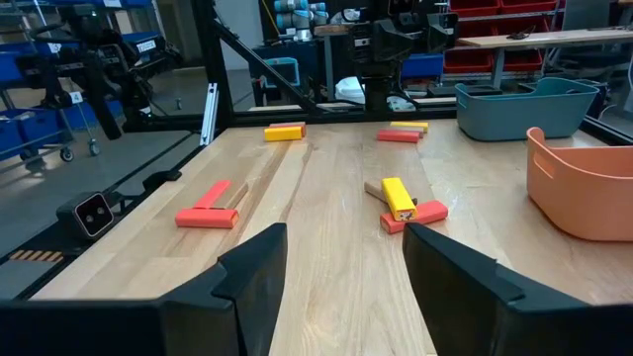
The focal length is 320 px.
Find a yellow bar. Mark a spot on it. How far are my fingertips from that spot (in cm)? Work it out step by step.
Where the fingertips would meet: at (349, 234), depth ≈ 10.9 cm
Yellow bar: at (275, 133), depth ≈ 64.6 cm
Forward = object depth - fingertip depth = 64.6 - 10.9 = 53.7 cm
Right of the fingertips ≈ -9.7 cm
Down from the fingertips ≈ -11.1 cm
Total distance = sqrt(forward^2 + right^2 + down^2) = sqrt(53.7^2 + (-9.7)^2 + (-11.1)^2) = 55.7 cm
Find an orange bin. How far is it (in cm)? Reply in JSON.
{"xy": [579, 176], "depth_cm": 28.8}
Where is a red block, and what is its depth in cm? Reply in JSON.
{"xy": [388, 134], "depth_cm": 59.9}
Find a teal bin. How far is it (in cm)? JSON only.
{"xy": [496, 117], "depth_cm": 53.1}
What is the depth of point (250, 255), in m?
0.077
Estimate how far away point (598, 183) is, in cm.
27.7
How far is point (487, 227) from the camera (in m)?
0.348
